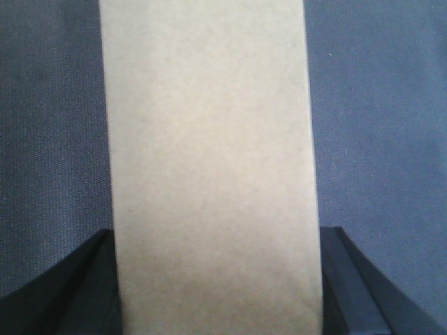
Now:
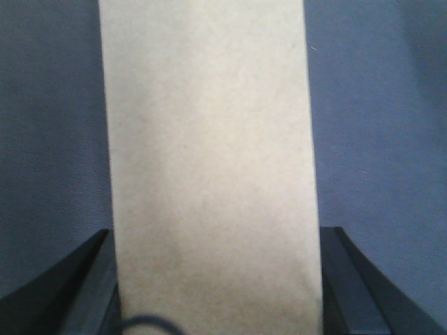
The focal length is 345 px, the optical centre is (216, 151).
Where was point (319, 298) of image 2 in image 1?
moved
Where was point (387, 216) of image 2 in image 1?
[391, 216]
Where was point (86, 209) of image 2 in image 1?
hidden
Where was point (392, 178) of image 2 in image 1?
[396, 180]
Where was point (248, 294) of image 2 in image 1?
moved
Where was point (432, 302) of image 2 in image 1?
[428, 300]
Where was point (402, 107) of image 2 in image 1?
[405, 112]
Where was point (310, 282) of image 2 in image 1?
moved
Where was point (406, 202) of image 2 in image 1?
[407, 204]
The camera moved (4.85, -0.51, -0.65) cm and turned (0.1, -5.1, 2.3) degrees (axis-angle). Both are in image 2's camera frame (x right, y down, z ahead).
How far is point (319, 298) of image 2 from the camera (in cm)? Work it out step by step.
In image 1: it moved, so can't triangulate
Estimated depth ≈ 7.9 cm
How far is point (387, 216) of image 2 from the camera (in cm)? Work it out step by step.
In image 1: (391, 216)
Lens distortion: small
With the camera's turn undone = (391, 216) rotated by (-0.1, 5.1, -2.3) degrees = (434, 212)
Parallax in x = 434 − 387 = 47 px
Pixels from centre = 434 − 216 = 218 px
Depth = (focal length × move right − pixels from centre × move ahead) ÷ parallax = (345 × 4.85 − 218 × (-0.65)) ÷ 47 = (1673.25 − (-141.7)) ÷ 47 = 1814.95 ÷ 47 = 38.6 cm
